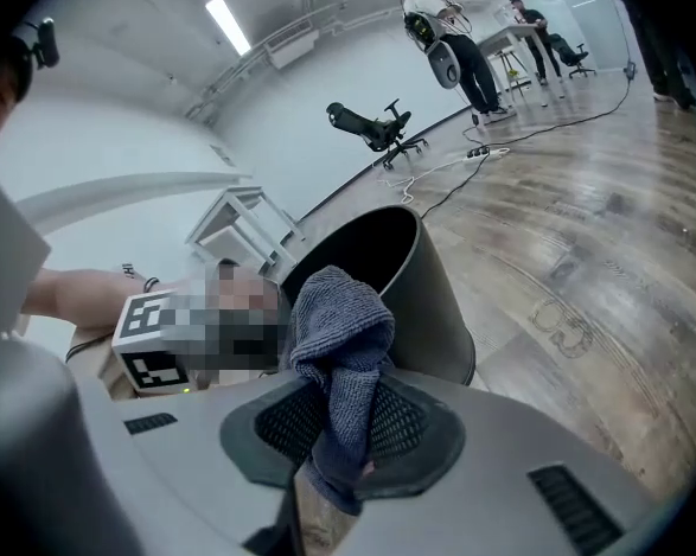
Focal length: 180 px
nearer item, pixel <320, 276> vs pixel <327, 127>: pixel <320, 276>
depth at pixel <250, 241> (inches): 80.1
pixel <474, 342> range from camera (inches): 10.3
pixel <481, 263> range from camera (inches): 13.9
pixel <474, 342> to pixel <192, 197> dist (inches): 100.2
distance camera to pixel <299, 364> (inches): 3.4
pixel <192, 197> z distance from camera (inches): 60.3
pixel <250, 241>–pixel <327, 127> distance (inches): 102.4
